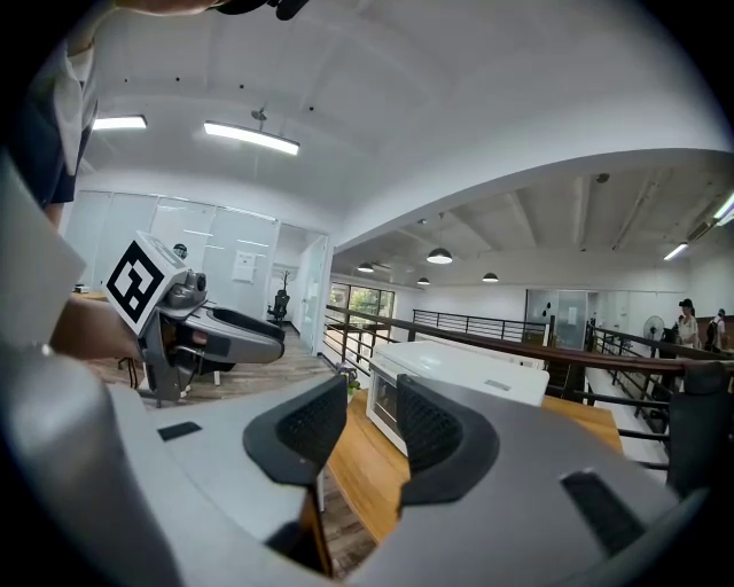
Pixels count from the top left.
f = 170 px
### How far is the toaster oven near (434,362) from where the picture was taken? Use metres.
~0.391 metres

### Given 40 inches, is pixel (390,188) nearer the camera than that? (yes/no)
No

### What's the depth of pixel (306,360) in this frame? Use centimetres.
~273.5 centimetres

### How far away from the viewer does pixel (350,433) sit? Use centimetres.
~42.4 centimetres

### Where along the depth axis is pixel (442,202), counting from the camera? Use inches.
~56.0 inches

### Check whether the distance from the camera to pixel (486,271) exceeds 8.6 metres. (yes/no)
No

